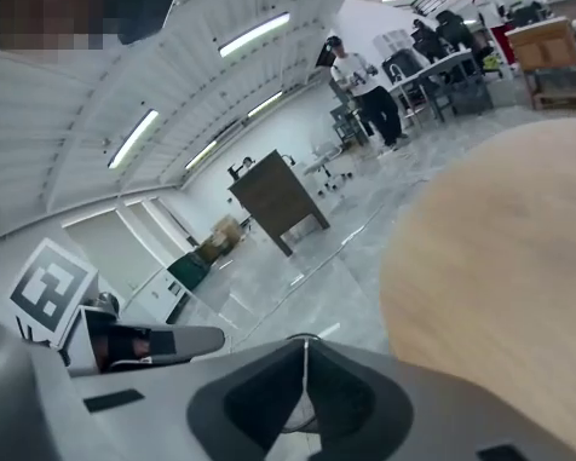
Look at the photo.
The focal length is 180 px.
the surface at column 436, row 307 range from camera: 10.5 cm.
the surface at column 445, row 257 camera range: 13.1 cm.
greater camera distance (the surface at column 443, row 254, the surface at column 419, row 207): The surface at column 419, row 207.
the surface at column 416, row 326 depth: 10.5 cm.
camera-to-surface at column 353, row 251 distance: 101.3 cm.
Distance (the surface at column 315, row 180, the surface at column 443, row 254): 279.8 cm.
